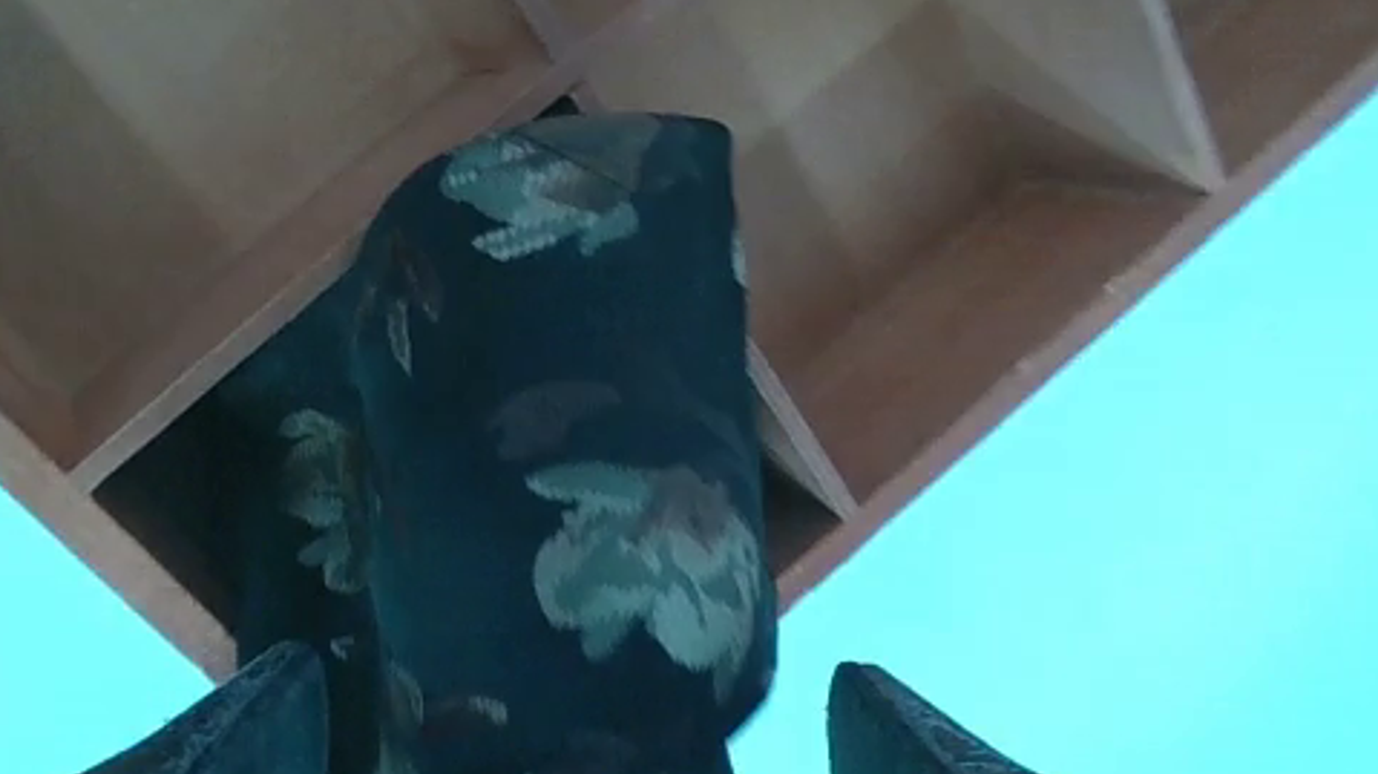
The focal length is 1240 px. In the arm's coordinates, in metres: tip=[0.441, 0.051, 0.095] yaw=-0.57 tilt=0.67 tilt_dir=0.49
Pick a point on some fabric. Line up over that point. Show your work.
Fabric: at (496, 533)
Going straight down, the gripper lands at: (572, 690)
Error right in the image ≈ -0.011 m
Error up in the image ≈ 0.023 m
Image right, in the arm's axes = (cos(yaw), sin(yaw)) = (cos(-0.57), sin(-0.57)) = (0.842, -0.540)
Image up, in the arm's axes = (-sin(yaw), cos(yaw)) = (0.540, 0.842)
Move = error right × image right + error up × image up = -0.011 × (0.842, -0.540) + 0.023 × (0.540, 0.842) = (0.003, 0.025) m
Target = tip + move = (0.441, 0.051) + (0.003, 0.025) = (0.444, 0.076) m
Length of the move = √(0.003² + 0.025²) = 0.025 m
Lined up to begin with (within 0.02 m)? 0.025 ≥ 0.02, so no
